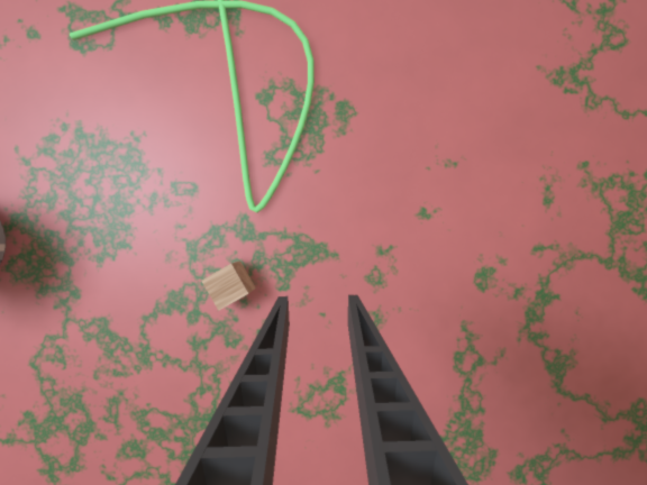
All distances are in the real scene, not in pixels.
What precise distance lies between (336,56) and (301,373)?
26.3 cm

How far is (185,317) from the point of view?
0.295 meters

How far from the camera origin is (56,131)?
293 mm

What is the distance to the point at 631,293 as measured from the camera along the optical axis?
28.5 centimetres

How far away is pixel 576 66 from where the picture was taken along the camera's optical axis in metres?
0.281

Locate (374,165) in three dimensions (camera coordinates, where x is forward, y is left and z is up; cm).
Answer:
(28.8, -4.2, 6.3)

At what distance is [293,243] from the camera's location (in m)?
0.291

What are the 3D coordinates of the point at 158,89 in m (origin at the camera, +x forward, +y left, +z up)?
(0.290, 0.136, 0.126)

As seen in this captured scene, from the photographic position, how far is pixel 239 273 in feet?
0.896

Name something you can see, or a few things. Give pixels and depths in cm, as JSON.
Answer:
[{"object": "block", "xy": [228, 284], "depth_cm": 26.7}]

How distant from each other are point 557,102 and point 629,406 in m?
0.257

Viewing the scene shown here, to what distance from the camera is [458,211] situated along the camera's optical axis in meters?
0.287

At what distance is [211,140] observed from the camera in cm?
29.0

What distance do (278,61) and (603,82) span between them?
266mm

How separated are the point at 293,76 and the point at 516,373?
305 millimetres
